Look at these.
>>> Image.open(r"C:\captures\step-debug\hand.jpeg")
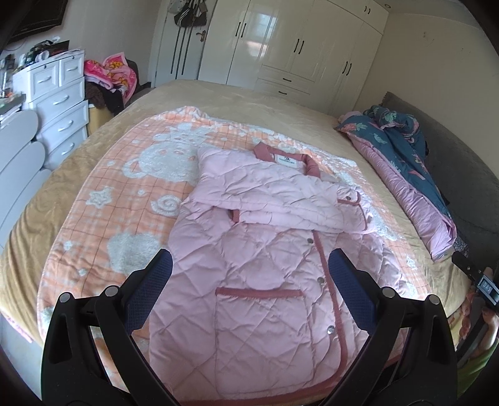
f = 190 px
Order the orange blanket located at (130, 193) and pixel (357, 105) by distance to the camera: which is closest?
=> The orange blanket located at (130, 193).
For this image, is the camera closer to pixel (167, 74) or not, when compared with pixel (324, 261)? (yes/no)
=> No.
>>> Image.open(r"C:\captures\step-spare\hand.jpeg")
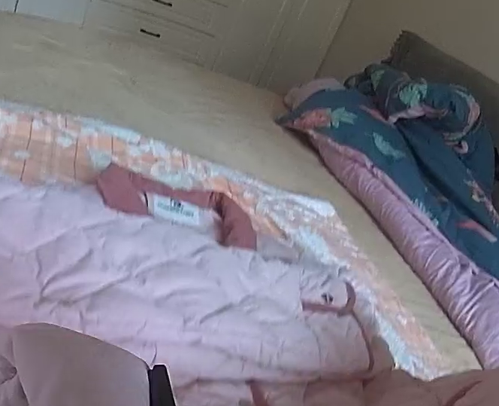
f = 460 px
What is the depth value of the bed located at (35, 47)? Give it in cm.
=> About 113.1 cm.
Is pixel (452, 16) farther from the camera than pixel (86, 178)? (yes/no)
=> Yes.
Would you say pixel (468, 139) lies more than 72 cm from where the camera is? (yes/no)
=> Yes.
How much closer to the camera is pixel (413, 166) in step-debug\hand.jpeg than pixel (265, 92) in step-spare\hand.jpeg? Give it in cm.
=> 115.4 cm.
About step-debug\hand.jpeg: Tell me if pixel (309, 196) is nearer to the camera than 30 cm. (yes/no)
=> No.
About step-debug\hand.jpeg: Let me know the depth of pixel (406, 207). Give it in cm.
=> About 69.9 cm.
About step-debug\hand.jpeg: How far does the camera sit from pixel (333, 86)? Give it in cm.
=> About 229.5 cm.
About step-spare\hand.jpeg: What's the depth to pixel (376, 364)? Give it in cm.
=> About 50.1 cm.
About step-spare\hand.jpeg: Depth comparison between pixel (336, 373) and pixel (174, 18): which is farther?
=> Pixel (174, 18).
